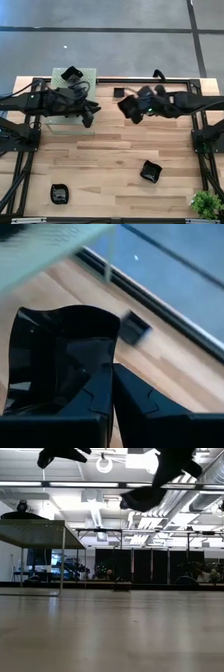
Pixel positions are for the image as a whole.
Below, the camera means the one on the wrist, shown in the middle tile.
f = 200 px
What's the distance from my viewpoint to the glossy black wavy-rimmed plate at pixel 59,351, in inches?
~4.9 inches
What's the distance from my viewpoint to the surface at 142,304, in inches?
~18.0 inches
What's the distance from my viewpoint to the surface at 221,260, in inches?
~75.8 inches
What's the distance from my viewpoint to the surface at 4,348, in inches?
~14.5 inches
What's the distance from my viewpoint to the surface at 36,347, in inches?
~4.9 inches
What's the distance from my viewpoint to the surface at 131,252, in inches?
~72.5 inches
